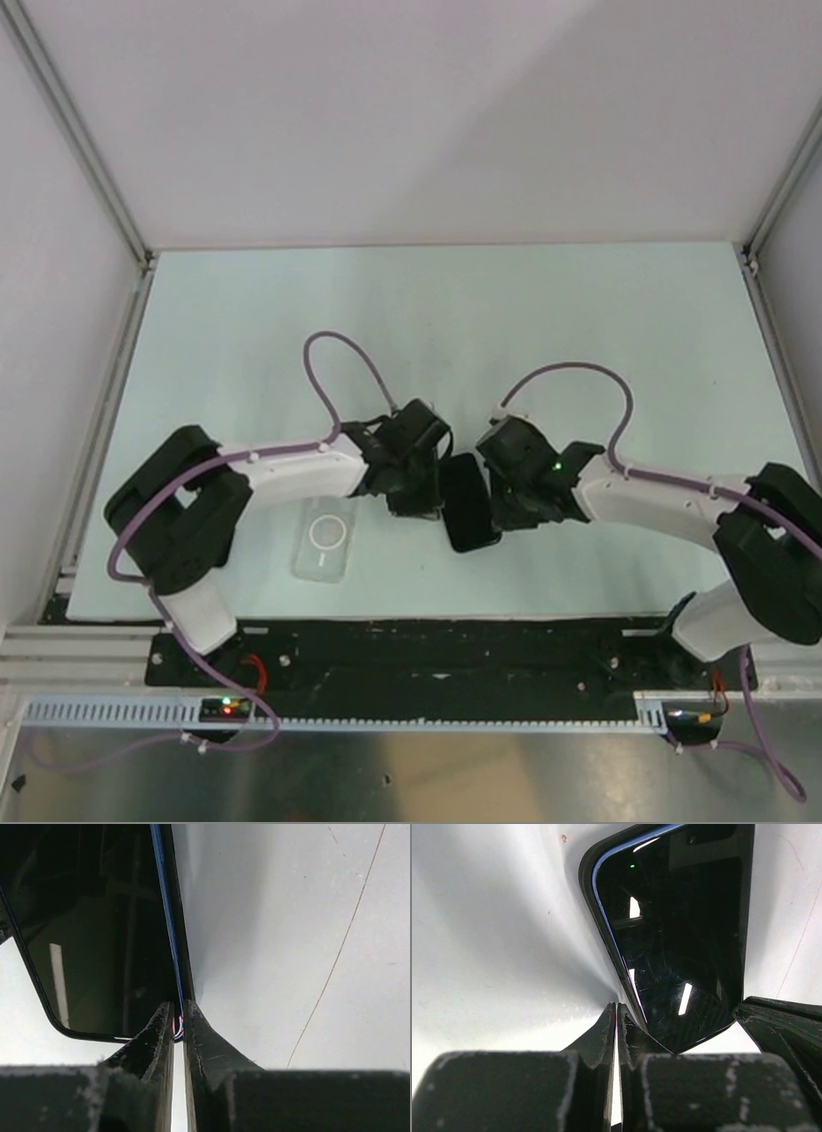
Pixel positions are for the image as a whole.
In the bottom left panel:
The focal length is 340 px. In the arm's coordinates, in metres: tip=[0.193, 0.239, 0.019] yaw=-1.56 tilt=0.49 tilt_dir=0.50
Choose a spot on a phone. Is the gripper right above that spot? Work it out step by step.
Phone: pixel (90, 889)
Going straight down, the gripper lands at: (180, 994)
Offset right in the image: about -0.035 m
Offset up in the image: about 0.047 m
Image right, in the arm's axes = (cos(yaw), sin(yaw)) = (cos(-1.56), sin(-1.56)) = (0.011, -1.000)
Image up, in the arm's axes = (-sin(yaw), cos(yaw)) = (1.000, 0.011)
Move = offset right * image right + offset up * image up = -0.035 * (0.011, -1.000) + 0.047 * (1.000, 0.011) = (0.047, 0.036) m
Target = tip + move = (0.193, 0.239) + (0.047, 0.036) = (0.240, 0.275) m
Length of the move = sqrt(0.047^2 + 0.036^2) = 0.059 m
Lined up (within 0.02 m)? 0.059 >= 0.02, so no
